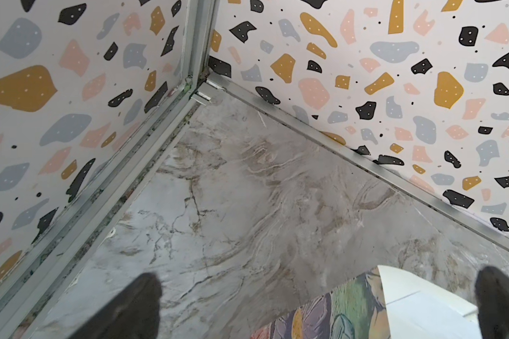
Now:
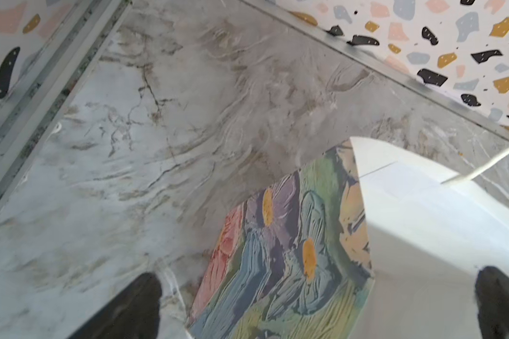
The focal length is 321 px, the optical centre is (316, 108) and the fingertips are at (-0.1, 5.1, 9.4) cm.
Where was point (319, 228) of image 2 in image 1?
out of view
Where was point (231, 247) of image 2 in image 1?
out of view
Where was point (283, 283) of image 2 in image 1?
out of view
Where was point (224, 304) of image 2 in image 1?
out of view
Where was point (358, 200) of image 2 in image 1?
[385, 326]
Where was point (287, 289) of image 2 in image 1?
out of view
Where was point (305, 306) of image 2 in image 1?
out of view
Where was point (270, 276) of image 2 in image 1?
out of view
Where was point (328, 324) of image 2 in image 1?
out of view
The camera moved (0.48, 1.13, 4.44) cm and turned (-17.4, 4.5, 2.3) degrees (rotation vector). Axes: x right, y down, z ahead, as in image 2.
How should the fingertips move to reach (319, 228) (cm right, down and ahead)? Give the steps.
Match in image 1: out of view, so can't triangulate
Depth ≈ 16.6 cm
Right of the camera ≈ 0.2 cm
Down from the camera ≈ 5.8 cm
From the fingertips = (right, down, depth) − fingertips = (0.2, 5.8, 16.6) − (-0.1, 5.1, 9.4) = (0.3, 0.7, 7.2) cm
Between the fingers? no
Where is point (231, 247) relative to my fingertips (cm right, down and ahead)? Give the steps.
Match in image 1: out of view, so can't triangulate
Depth ≈ 29.4 cm
Right of the camera ≈ -7.7 cm
Down from the camera ≈ 11.8 cm
From the fingertips = (right, down, depth) − fingertips = (-7.7, 11.8, 29.4) − (-0.1, 5.1, 9.4) = (-7.6, 6.7, 20.0) cm
Between the fingers? no
